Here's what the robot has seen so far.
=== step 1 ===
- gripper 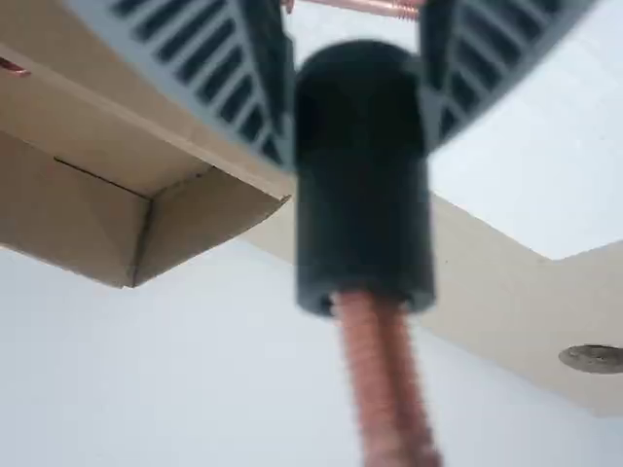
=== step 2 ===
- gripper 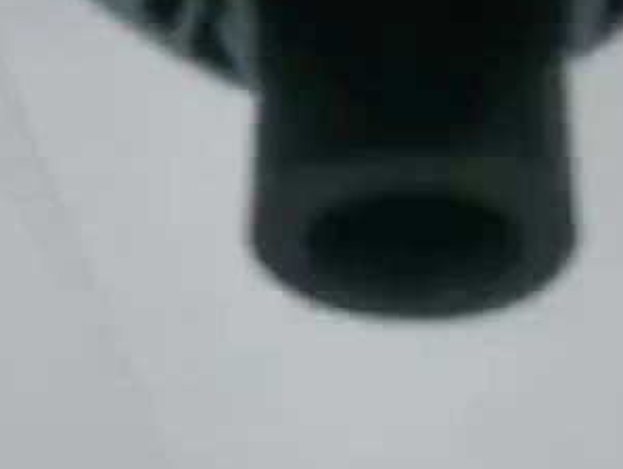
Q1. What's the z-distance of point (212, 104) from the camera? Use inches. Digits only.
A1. 10.5

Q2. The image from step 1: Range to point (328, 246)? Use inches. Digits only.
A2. 4.8

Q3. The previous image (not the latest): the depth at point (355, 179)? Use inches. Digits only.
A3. 4.9

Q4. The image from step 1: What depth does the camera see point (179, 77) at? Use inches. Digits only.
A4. 4.1

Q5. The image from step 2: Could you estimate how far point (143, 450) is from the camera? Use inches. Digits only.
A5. 11.4

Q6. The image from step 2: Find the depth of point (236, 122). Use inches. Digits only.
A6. 10.5

